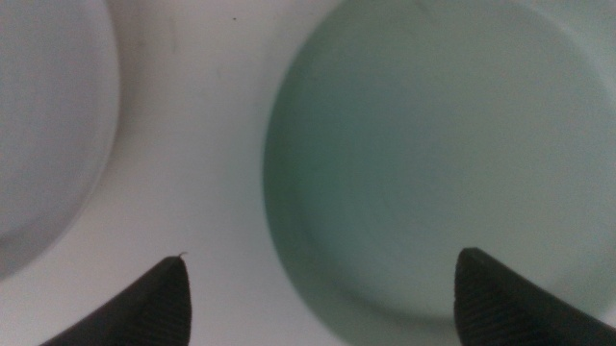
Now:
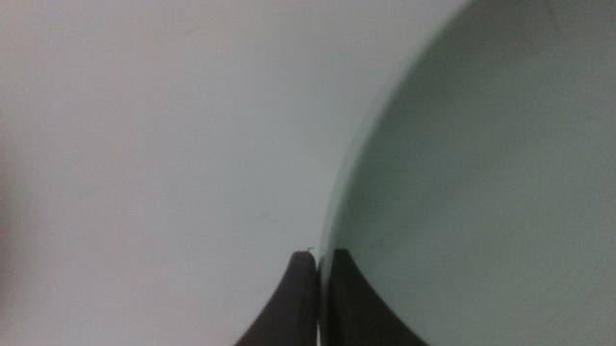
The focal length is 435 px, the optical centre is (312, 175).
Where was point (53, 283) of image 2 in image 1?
[186, 120]
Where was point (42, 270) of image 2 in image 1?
[177, 103]
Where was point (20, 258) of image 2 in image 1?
[153, 83]
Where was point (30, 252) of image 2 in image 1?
[165, 78]
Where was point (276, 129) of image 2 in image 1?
out of view
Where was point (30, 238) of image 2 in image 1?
[167, 62]
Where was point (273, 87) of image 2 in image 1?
out of view
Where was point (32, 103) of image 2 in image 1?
out of view
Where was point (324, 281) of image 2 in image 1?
on the gripper
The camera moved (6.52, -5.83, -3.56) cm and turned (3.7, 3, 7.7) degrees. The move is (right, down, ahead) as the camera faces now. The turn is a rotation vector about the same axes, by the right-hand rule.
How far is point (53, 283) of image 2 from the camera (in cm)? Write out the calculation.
In image 1: (186, 120)
Lens distortion: small
Without the rotation = (186, 120) rotated by (-3.7, -3, -7.7) degrees = (157, 167)
Shift in y = 167 - 283 = -116 px
Pixels from centre = 167 - 175 = -8 px
Depth = (focal length * move down - pixels from centre * move ahead) / shift = (435 * (-5.83) - (-8) * (-3.56)) / (-116) = (-2536.05 - 28.48) / (-116) = -2564.53 / (-116) = 22.1 cm
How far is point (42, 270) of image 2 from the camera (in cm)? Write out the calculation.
In image 1: (177, 103)
Lens distortion: small
Without the rotation = (177, 103) rotated by (-3.7, -3, -7.7) degrees = (146, 151)
Shift in y = 151 - 270 = -119 px
Pixels from centre = 151 - 175 = -24 px
Depth = (focal length * move down - pixels from centre * move ahead) / shift = (435 * (-5.83) - (-24) * (-3.56)) / (-119) = (-2536.05 - 85.44) / (-119) = -2621.49 / (-119) = 22.0 cm
